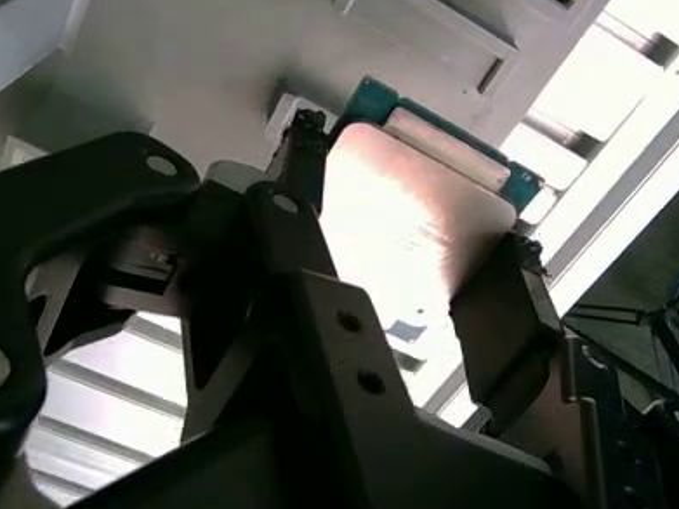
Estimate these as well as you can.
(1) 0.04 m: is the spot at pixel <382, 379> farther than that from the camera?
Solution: yes
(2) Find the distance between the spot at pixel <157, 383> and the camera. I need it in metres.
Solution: Close to 0.315 m.
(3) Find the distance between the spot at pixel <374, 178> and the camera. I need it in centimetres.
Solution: Around 13.9 cm.
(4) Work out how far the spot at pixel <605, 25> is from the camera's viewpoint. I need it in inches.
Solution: Its depth is about 8.8 in.
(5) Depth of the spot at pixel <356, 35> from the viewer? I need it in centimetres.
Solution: It's about 22.0 cm away.
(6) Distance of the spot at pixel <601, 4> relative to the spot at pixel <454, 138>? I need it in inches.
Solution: approx 4.3 in
